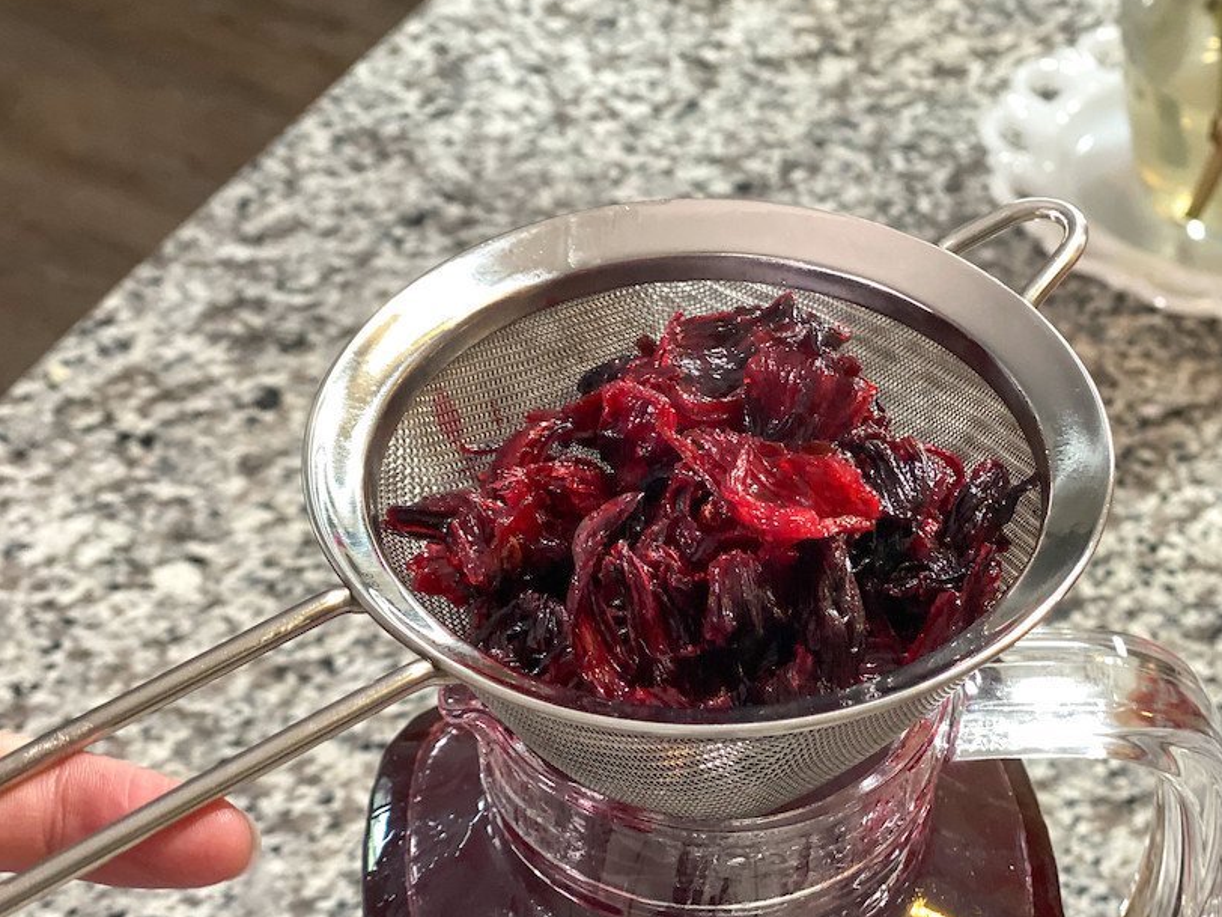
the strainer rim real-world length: 15.1cm.
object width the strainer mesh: 11.9cm.
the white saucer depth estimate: 75.2cm.
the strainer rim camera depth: 48.2cm.
